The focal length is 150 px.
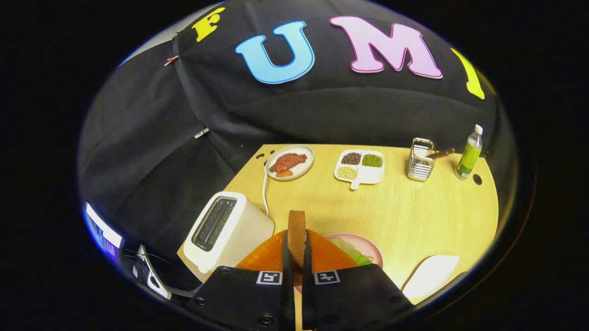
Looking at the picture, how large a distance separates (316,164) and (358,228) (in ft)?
1.096

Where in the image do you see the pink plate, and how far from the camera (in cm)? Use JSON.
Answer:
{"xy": [370, 246], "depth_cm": 27.4}

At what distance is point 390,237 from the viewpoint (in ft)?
0.929

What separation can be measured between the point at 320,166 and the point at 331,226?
28.5 centimetres

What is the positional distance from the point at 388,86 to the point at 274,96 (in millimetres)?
493

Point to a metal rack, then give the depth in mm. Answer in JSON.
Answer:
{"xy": [420, 159], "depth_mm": 334}

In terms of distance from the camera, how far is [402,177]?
1.335ft

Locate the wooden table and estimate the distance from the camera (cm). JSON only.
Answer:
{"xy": [414, 211], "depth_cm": 30.6}

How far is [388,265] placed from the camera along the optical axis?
22.8 cm

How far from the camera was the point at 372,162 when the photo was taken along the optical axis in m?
0.488

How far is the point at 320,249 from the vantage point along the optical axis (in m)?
0.101

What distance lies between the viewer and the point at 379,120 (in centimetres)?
50.6

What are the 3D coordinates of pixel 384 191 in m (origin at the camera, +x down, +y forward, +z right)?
(0.070, 0.396, 0.254)

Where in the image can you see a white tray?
[432, 275]

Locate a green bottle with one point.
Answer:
(469,152)

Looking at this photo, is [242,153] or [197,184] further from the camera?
[242,153]

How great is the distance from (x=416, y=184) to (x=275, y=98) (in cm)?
69.5

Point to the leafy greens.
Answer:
(352, 252)

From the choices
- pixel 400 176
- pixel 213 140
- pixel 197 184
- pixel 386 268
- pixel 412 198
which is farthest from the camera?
pixel 213 140

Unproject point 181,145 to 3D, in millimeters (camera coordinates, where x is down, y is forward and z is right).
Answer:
(-187, 736, -741)

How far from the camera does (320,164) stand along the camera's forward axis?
591 millimetres

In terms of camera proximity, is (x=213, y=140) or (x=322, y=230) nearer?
(x=322, y=230)

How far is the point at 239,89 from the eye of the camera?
63.7 cm
